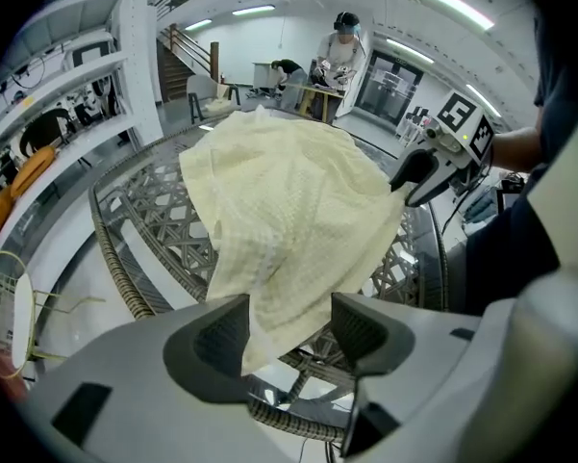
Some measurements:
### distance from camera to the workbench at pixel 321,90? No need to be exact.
91 centimeters

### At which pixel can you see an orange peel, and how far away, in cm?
I'd need a view that shows the orange peel, and this one doesn't.

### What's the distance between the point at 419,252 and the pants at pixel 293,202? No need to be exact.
22 centimeters

